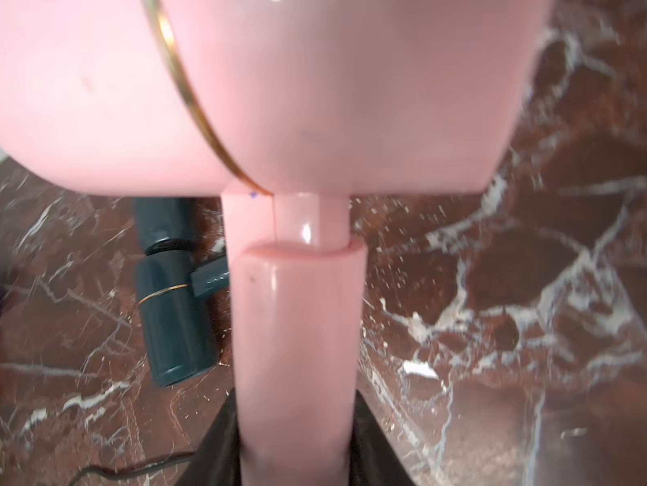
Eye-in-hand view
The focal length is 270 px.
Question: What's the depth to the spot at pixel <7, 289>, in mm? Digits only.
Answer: 389

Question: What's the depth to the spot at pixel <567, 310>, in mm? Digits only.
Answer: 238

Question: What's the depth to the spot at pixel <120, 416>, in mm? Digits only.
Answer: 298

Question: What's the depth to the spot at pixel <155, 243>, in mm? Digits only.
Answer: 272

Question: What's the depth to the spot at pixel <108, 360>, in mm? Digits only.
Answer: 318

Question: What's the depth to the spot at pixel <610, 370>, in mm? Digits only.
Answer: 225

